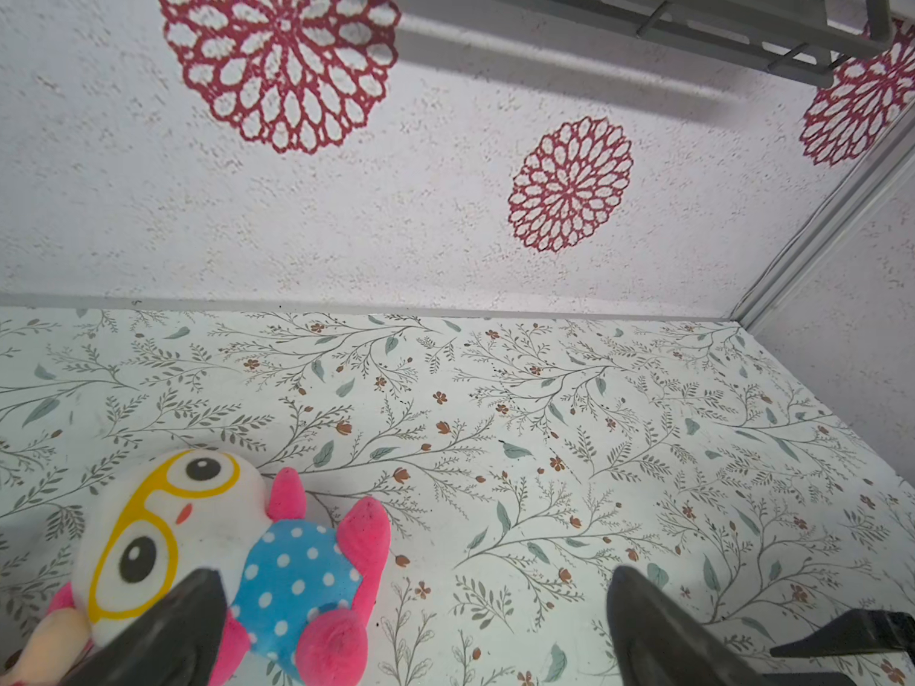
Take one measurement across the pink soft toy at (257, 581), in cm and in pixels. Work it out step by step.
Actual size ≈ 17.8 cm
Edge pixels: (88, 519), (367, 622)
Size in pixels = sqrt((367 - 88)^2 + (622 - 519)^2) = 297 px
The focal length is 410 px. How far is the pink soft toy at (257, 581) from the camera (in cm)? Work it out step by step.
Distance = focal length * actual size / size in pixels = 410 * 17.8 / 297 = 24.6 cm
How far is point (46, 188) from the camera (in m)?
0.39
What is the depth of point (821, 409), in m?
0.56
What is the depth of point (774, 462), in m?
0.48
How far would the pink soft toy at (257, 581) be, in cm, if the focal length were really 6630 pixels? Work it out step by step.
Distance = focal length * actual size / size in pixels = 6630 * 17.8 / 297 = 397.4 cm
